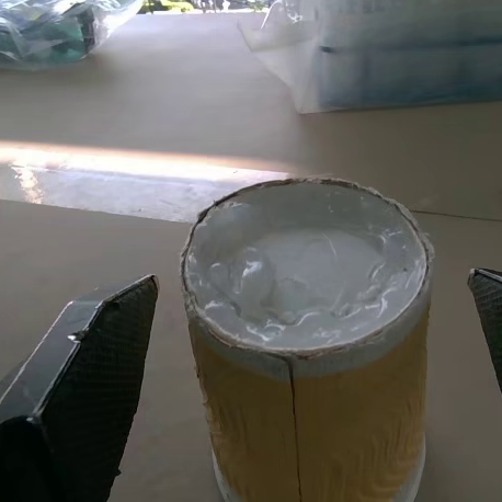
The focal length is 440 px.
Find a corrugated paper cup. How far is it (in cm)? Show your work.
Pixel: (305, 274)
Edge pixels: (192, 340), (425, 340)
Apparent size = 425 - 192 = 233 px
Real size ≈ 4.8 cm
Depth = focal length · real size / apparent size = 440 · 4.8 / 233 = 9.1 cm
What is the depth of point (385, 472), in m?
0.097
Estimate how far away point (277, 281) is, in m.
0.089
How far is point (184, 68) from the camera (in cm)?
44.3
